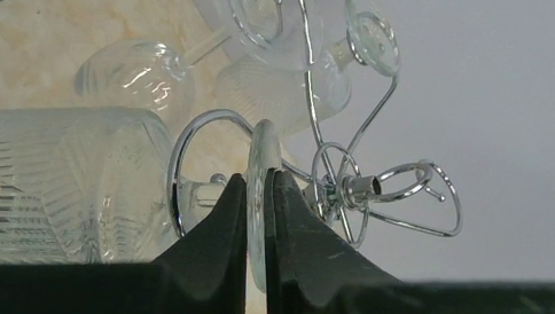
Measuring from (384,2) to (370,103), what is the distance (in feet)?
0.49

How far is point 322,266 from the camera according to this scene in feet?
0.27

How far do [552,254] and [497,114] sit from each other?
247 mm

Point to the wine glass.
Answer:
(21, 187)

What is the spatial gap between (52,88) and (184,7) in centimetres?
26.3

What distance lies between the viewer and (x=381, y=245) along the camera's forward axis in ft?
2.81

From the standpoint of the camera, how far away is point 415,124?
2.302 feet

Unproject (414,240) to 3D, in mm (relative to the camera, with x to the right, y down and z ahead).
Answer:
(221, 133, 823)

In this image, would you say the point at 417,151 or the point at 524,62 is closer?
the point at 524,62

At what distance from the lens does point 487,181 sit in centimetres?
71.2

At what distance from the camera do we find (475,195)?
73.2 centimetres

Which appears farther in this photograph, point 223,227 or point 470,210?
point 470,210

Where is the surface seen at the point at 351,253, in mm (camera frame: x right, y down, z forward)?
(13, 17, 88)

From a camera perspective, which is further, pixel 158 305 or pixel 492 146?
pixel 492 146

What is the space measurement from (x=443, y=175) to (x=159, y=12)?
0.45m

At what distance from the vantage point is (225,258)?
85 millimetres

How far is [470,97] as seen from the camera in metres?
0.65

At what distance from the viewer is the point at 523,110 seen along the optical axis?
0.63 meters
